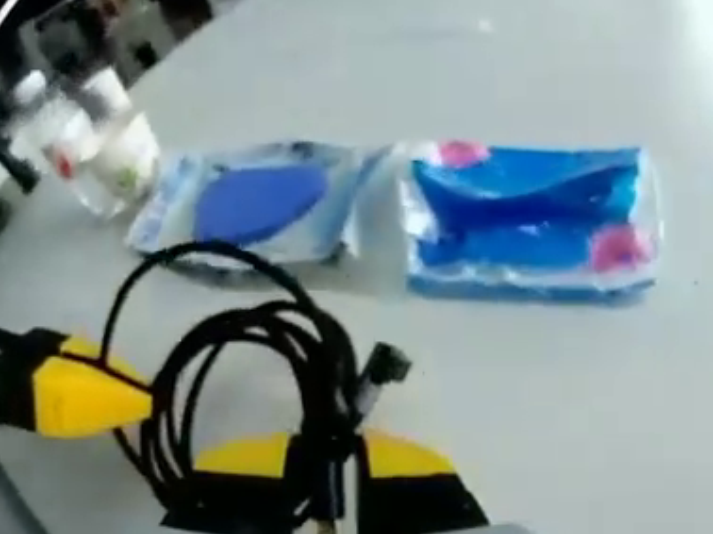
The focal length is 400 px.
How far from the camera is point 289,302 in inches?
6.35

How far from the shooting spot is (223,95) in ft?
1.543

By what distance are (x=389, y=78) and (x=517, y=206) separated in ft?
0.765

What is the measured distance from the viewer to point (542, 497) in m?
0.129

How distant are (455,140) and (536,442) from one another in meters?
0.209

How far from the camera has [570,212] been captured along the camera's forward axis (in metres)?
0.189

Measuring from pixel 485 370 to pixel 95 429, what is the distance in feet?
0.544

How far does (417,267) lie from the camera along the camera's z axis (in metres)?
0.204

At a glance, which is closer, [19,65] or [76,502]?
[76,502]

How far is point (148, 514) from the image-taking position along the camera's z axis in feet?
0.536

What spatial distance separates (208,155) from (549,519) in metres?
0.353

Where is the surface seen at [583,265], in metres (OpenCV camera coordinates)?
(0.115, 0.000, 0.179)

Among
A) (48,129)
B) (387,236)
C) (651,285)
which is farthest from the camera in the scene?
(48,129)

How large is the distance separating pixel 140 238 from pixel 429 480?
302mm

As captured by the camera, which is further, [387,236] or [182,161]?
[182,161]

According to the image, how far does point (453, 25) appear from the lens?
409 mm

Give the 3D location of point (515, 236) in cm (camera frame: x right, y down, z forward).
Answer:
(8.4, -1.5, 19.8)

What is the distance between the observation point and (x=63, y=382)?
111mm

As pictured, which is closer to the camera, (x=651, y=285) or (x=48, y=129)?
(x=651, y=285)

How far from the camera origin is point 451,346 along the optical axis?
18.3 cm

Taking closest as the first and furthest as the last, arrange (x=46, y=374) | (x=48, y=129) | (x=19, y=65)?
(x=46, y=374) → (x=48, y=129) → (x=19, y=65)

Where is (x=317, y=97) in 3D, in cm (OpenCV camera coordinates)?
(-3.7, -17.2, 37.8)

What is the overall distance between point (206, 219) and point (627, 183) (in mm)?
275
